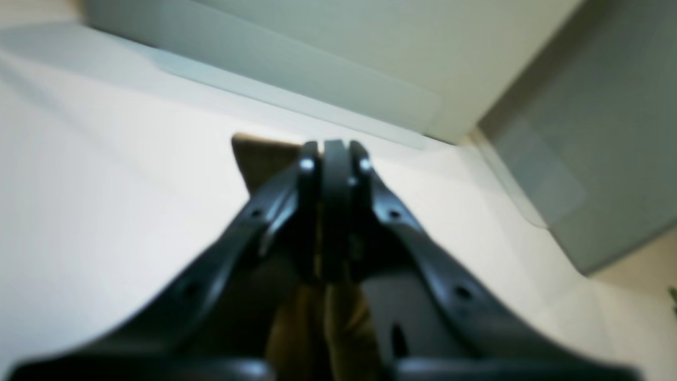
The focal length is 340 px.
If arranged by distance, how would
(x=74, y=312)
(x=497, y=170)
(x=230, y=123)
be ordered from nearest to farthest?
(x=74, y=312), (x=230, y=123), (x=497, y=170)

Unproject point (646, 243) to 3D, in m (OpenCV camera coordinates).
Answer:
(0.510, 0.088, 0.572)

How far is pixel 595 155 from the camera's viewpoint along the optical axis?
637 mm

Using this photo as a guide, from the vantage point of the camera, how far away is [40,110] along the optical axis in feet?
1.269

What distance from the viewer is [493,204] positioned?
671mm

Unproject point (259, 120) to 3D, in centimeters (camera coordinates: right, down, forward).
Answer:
(-12.9, -11.3, 54.1)

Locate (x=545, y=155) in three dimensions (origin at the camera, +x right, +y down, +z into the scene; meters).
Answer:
(0.432, -0.073, 0.718)

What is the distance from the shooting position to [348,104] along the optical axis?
662 millimetres

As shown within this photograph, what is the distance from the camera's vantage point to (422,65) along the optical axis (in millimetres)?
614

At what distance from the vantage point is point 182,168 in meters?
0.418

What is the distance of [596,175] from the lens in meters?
0.636

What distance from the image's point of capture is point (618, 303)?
2.095 feet

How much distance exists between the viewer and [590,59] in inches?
25.45

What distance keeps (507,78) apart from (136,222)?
2.161ft

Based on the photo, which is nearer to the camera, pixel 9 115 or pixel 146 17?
pixel 9 115

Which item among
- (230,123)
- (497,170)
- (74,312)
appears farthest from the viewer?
(497,170)

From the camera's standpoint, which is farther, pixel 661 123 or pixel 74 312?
pixel 661 123

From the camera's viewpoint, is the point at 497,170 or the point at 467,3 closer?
the point at 467,3

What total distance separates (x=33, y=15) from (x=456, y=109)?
74.7cm

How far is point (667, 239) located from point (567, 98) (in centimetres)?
59.2

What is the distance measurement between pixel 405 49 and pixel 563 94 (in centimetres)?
35.5

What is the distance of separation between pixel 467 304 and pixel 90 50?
633 millimetres

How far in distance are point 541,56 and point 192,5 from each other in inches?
27.52
